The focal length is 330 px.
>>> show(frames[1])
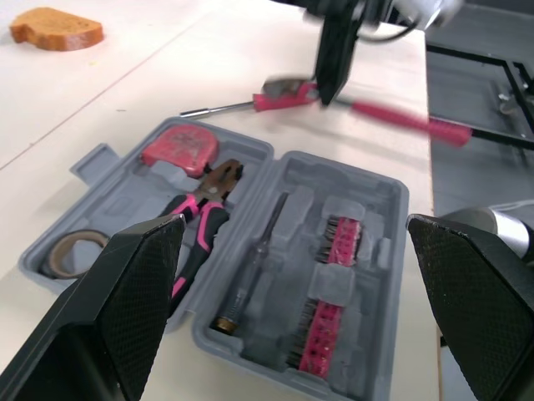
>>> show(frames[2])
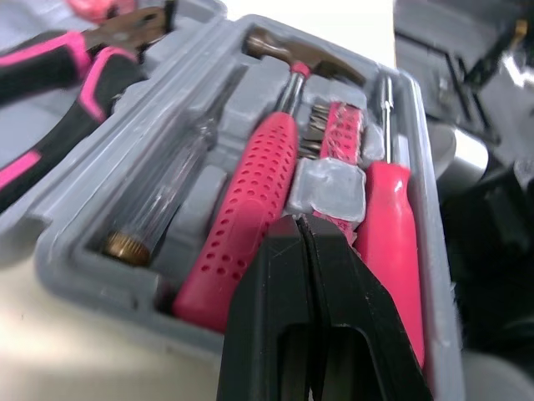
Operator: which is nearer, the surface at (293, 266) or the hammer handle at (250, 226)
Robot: surface at (293, 266)
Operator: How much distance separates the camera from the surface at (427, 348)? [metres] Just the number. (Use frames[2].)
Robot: 0.091
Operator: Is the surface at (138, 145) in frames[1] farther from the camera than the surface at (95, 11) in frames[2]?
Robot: Yes
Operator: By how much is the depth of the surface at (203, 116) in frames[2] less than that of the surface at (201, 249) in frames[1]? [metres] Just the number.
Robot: 0.099
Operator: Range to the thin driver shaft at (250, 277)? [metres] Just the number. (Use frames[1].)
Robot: 0.231
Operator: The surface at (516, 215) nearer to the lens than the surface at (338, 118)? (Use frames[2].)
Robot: No
